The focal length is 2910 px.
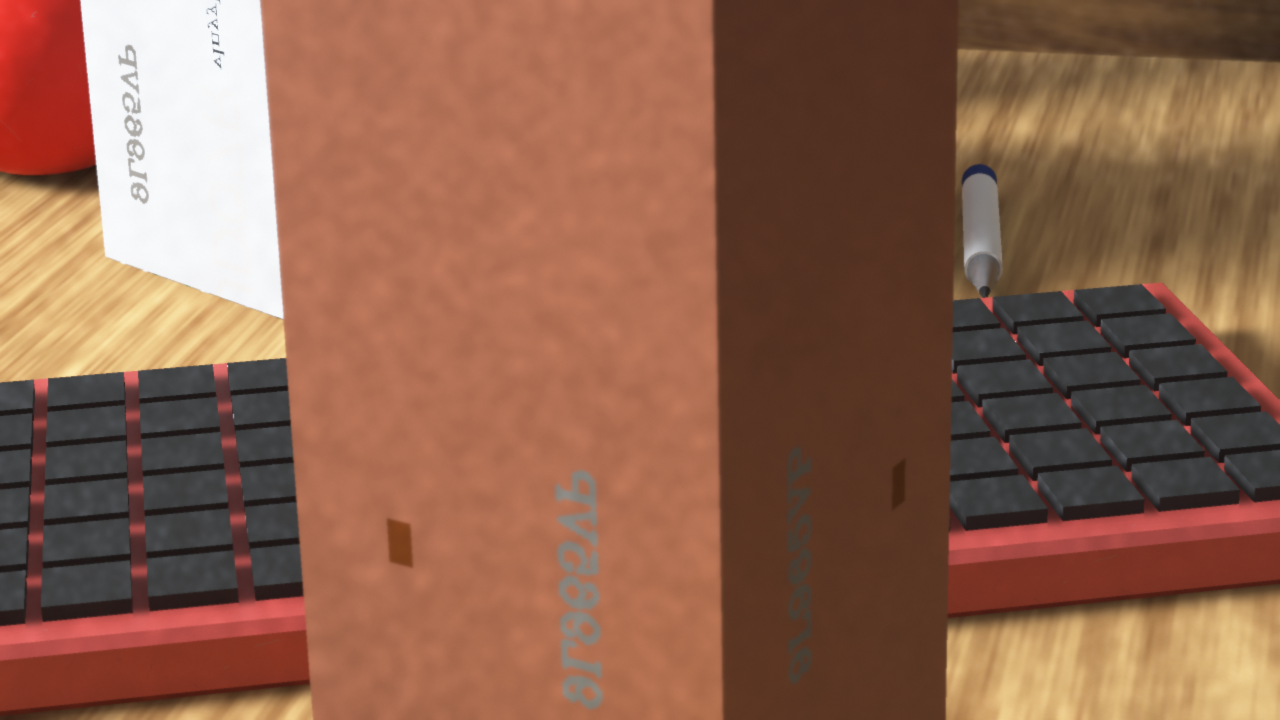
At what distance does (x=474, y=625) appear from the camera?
15.64 inches

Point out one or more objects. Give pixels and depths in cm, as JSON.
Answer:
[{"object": "pen", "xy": [981, 228], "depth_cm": 72.1}]

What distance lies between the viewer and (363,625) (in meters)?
0.409

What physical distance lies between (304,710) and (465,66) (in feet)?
0.608

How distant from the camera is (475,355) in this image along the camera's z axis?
1.251 feet

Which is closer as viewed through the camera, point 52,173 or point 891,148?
point 891,148

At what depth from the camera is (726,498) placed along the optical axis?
0.369 meters

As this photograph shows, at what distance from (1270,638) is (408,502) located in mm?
205

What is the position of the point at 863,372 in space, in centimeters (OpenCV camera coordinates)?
(3.0, 0.2, 39.7)

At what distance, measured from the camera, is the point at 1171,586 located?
55.0 centimetres

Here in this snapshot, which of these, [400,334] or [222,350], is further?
[222,350]

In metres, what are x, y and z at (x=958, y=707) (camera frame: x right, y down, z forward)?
(0.056, 0.061, 0.514)

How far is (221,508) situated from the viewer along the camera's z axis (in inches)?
22.10

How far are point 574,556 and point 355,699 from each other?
0.162 feet

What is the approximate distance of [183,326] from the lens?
69.7 cm

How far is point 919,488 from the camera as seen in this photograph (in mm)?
420

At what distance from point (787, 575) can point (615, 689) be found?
2.7 centimetres

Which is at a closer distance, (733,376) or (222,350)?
(733,376)
